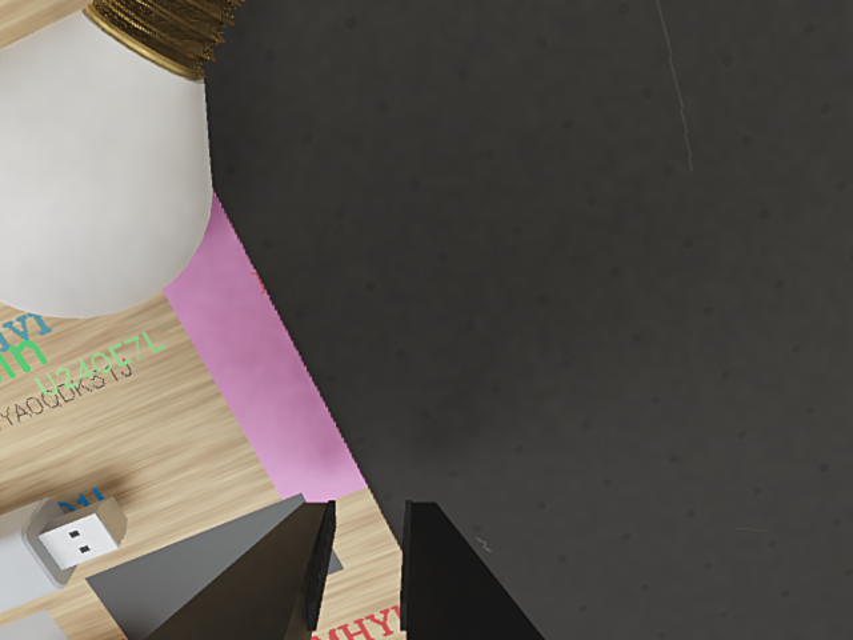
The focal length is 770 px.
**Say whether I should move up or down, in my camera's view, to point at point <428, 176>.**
up

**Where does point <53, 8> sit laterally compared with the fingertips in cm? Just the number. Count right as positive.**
-4.7

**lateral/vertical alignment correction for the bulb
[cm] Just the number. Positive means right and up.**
-2.9, 6.6

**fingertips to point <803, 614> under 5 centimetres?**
Nope

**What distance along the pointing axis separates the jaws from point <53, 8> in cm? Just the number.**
0.7

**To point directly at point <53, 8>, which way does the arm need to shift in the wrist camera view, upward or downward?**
up

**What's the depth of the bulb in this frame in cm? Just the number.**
9.3

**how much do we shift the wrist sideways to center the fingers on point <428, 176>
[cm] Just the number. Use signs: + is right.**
1.0

